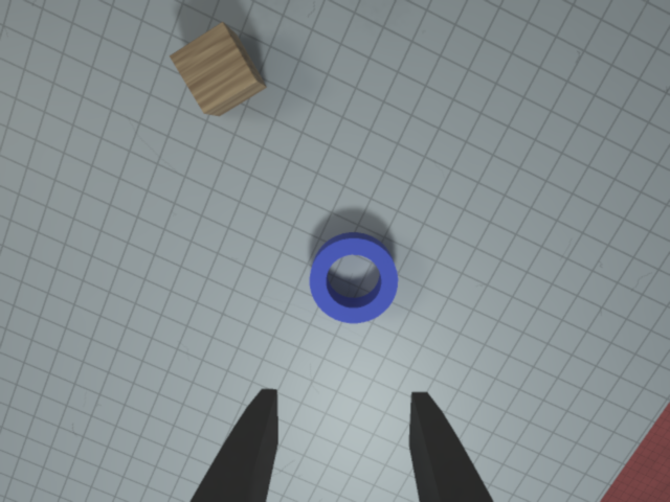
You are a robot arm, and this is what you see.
Q1. Determine the lateral and vertical displacement of the end effector required to align it with the block in the tool frame.
A1. 2.5 inches to the left, 4.2 inches up

Q2. The distance from the gripper fingertips to the roll of tape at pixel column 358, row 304 is what?
A2. ~6.0 inches

Q3. Compute the x-y correction (tool frame, no approach) needed to point the gripper at the spot at pixel column 227, row 146.
A3. 2.7 inches to the left, 2.7 inches up

Q4. Determine, in the wrist camera frame, whether the TCP must shift up or down to point straight at the spot at pixel column 597, row 494.
A4. Down

Q5. Tell me how far the end effector's fingertips are from the spot at pixel column 577, row 400.
A5. ~9.4 inches

Q6. How far does the TCP still need to travel forward to reach the level of the block?
A6. ~5.3 inches

